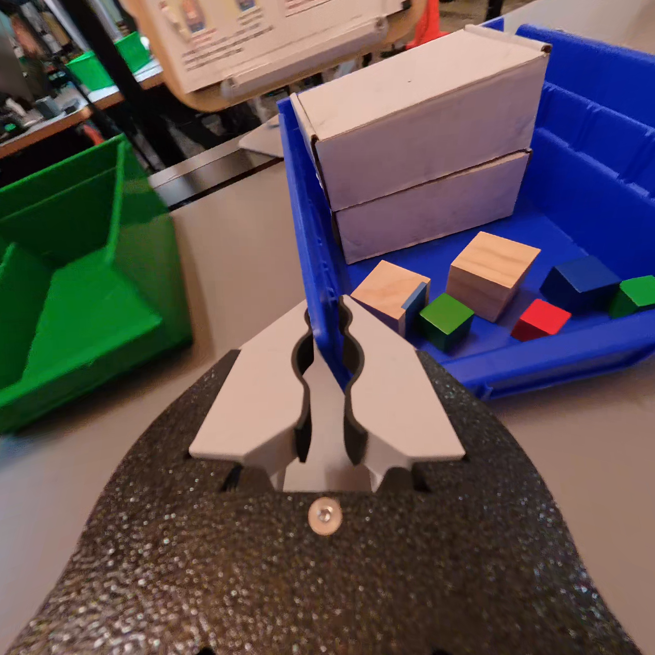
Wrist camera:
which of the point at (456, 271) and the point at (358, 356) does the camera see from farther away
The point at (456, 271).
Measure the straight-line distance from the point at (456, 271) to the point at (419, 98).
Approx. 0.112m.
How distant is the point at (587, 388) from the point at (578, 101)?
Approx. 0.193m.
